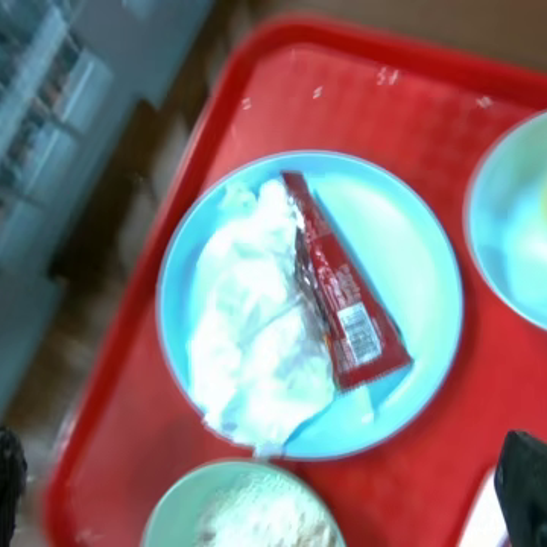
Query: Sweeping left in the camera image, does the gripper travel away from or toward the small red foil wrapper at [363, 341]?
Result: away from
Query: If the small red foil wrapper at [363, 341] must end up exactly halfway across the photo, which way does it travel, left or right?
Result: left
